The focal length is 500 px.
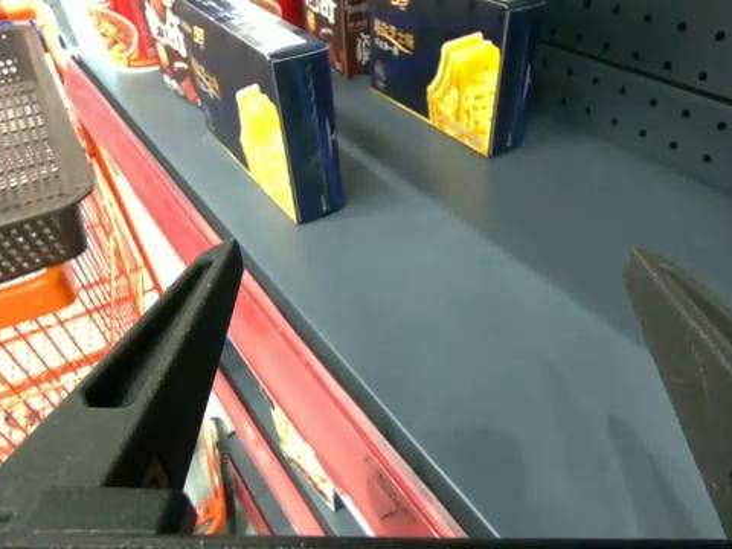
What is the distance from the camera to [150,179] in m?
0.380

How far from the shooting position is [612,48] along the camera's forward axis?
33.5 cm

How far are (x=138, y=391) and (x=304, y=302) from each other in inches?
6.92

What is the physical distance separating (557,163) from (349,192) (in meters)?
0.148

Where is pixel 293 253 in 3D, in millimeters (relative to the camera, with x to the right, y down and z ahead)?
(-40, -12, 288)

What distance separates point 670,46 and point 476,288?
21.0cm

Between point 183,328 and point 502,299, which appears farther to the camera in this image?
point 502,299

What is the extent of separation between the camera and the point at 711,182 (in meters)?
0.318

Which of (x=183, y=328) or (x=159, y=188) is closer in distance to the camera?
(x=183, y=328)

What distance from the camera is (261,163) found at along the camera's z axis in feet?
1.013

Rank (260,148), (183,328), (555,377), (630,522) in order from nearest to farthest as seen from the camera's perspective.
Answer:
(183,328), (630,522), (555,377), (260,148)

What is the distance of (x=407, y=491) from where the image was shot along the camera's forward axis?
0.195 metres

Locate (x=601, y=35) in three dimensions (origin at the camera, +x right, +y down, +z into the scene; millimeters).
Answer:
(166, -168, 338)

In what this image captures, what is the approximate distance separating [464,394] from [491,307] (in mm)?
55

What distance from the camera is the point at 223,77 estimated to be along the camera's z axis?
0.301m

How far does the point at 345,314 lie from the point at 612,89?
10.25 inches

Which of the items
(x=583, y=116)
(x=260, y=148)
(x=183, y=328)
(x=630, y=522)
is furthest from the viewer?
(x=583, y=116)

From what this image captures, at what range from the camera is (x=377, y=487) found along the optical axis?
20.7 cm

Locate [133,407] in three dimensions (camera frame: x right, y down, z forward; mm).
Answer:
(-35, 20, 77)

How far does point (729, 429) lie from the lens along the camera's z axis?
7.9 cm

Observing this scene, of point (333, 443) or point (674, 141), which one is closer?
point (333, 443)

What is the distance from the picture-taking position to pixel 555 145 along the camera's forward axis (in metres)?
0.362

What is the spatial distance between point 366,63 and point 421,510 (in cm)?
39.0
